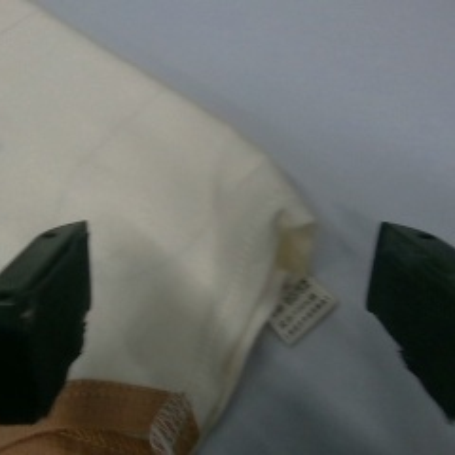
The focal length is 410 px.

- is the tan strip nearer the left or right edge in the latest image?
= left
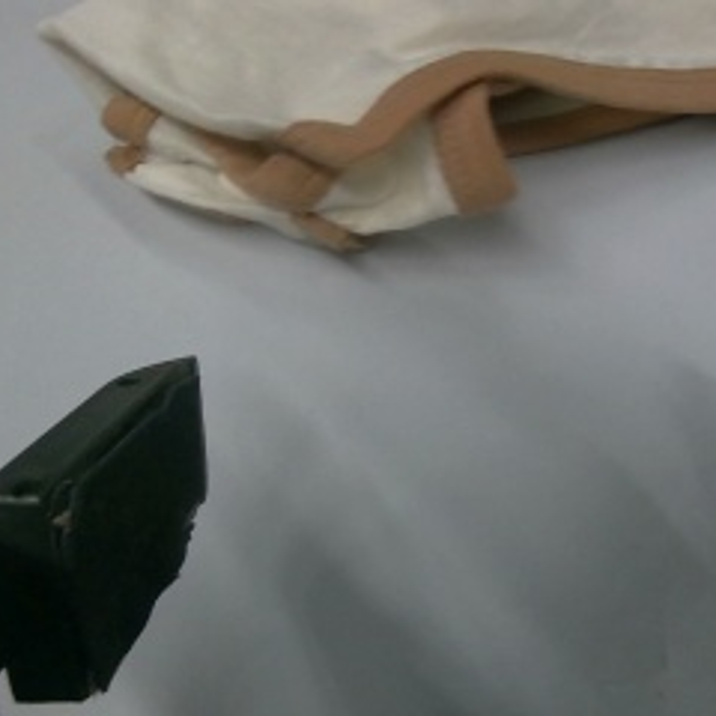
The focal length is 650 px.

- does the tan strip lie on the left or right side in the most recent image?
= right
